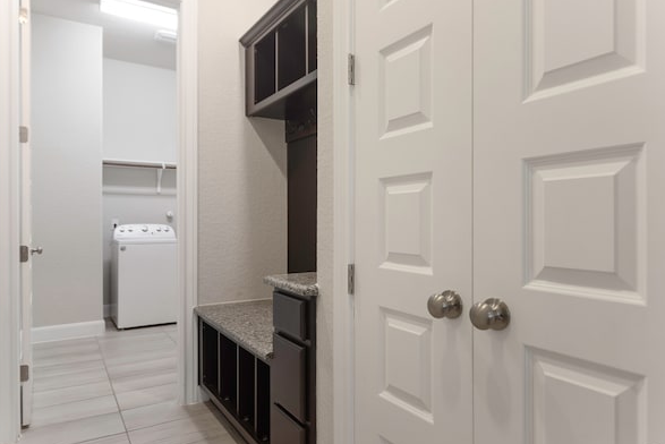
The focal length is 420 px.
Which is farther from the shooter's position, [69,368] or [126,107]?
[126,107]

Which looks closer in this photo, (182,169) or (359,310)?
(359,310)

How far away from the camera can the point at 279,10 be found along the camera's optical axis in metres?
2.36

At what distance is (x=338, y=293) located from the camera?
1.31 m

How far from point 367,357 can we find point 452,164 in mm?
599

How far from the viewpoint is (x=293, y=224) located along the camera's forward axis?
289 cm

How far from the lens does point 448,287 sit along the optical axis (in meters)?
0.96

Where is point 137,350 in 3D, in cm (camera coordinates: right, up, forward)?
(-162, -107, 352)

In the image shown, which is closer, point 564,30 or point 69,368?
point 564,30

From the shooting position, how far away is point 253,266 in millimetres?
2824

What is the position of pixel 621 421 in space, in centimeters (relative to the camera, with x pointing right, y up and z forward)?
(46, -32, 67)

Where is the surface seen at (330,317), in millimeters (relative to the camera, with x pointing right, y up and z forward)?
(-7, -307, 1354)

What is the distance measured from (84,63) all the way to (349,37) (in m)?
3.66

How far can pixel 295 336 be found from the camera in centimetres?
150

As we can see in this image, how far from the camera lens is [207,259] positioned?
263cm

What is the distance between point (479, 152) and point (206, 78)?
7.22 feet

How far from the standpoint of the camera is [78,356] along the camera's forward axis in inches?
133

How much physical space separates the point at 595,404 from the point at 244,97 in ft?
8.43

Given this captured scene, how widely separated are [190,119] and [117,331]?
8.47ft

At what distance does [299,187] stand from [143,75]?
3.26 meters

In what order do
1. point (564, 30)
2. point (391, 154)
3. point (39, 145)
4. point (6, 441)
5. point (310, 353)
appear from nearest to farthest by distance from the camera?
point (564, 30), point (391, 154), point (310, 353), point (6, 441), point (39, 145)

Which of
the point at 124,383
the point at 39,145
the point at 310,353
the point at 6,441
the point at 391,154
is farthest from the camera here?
the point at 39,145

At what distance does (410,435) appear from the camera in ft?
3.46
